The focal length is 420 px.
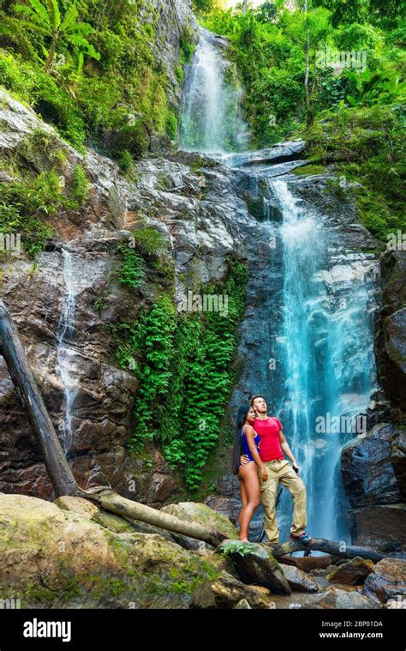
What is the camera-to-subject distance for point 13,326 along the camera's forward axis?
20.3 ft

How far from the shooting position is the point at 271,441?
579 centimetres

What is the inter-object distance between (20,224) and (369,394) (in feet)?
28.7

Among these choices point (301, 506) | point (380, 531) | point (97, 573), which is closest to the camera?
point (97, 573)

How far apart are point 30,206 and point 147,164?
643cm

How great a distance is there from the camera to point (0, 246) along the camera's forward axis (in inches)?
323

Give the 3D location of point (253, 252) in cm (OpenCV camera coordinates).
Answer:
(161, -233, 1334)

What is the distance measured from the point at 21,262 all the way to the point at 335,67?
23.1 metres

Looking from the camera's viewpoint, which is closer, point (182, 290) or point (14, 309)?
point (14, 309)

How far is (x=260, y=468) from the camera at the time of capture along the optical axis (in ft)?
18.3

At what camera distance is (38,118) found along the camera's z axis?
10656 mm

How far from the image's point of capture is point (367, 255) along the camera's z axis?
12875mm

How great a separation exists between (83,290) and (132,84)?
12.0 m

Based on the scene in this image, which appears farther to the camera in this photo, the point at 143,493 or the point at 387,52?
the point at 387,52

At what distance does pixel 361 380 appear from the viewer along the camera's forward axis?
33.4 ft

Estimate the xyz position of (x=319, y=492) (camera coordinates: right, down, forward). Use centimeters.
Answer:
(251, 359, 894)

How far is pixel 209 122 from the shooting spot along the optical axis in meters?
22.3

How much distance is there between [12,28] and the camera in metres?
11.8

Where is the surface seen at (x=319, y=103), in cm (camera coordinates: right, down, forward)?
(622, -1189, 2230)

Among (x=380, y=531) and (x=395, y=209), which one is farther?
(x=395, y=209)

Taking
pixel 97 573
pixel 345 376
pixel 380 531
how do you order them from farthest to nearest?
pixel 345 376
pixel 380 531
pixel 97 573

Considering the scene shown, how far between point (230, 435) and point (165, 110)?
630 inches

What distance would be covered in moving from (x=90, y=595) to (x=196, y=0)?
37447mm
